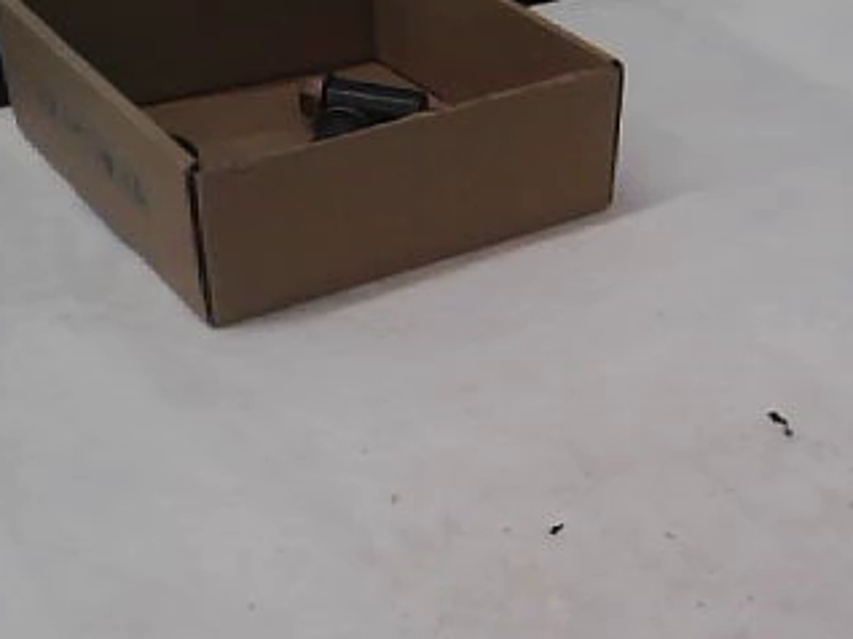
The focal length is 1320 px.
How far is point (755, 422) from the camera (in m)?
0.364
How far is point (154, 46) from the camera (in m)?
0.474
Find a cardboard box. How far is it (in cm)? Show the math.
Position in the image: (502, 103)
Edges: (53, 163), (619, 84)
Span in pixels = √((619 - 53)² + (163 - 84)²) = 571 px
Actual span ≈ 18.5 cm
Distance = focal length · actual span / span in pixels = 1320 · 18.5 / 571 = 42.8 cm
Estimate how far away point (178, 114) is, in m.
0.482
